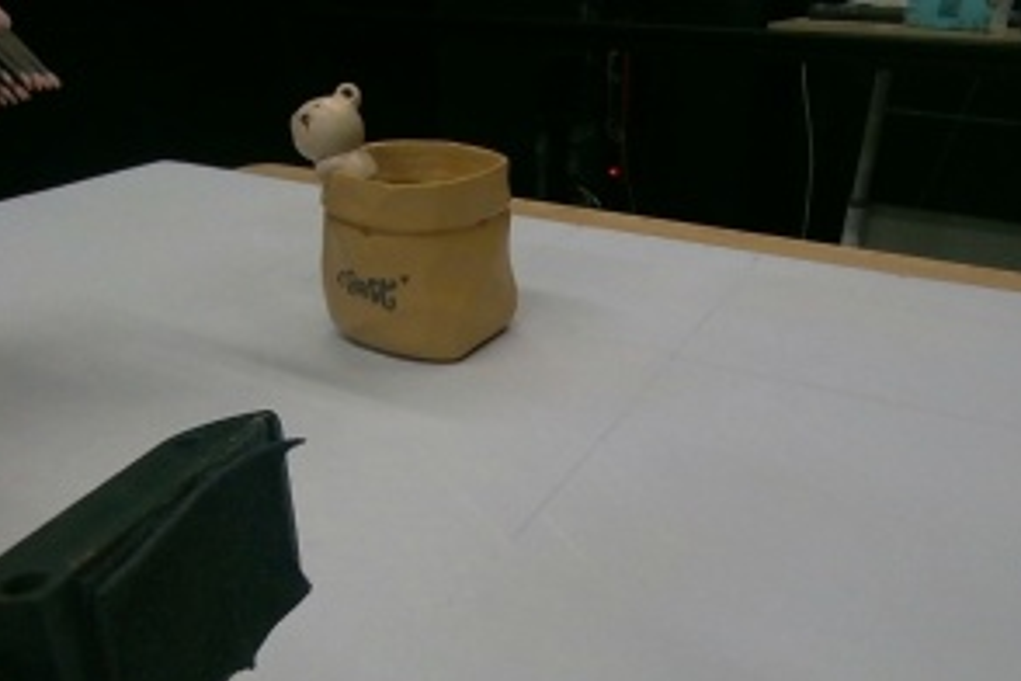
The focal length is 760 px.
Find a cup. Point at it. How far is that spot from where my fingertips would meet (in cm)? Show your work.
Where the fingertips would meet: pixel (659, 460), depth ≈ 11.2 cm
Cup: pixel (414, 251), depth ≈ 29.6 cm
Forward = object depth - fingertip depth = 29.6 - 11.2 = 18.4 cm
Right of the fingertips ≈ -8.1 cm
Down from the fingertips ≈ -7.1 cm
Straight-line distance = √(forward² + right² + down²) = √(18.4² + (-8.1)² + (-7.1)²) = 21.3 cm
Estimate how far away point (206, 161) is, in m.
1.46
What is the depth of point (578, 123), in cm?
201.7
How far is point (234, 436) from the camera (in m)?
0.08
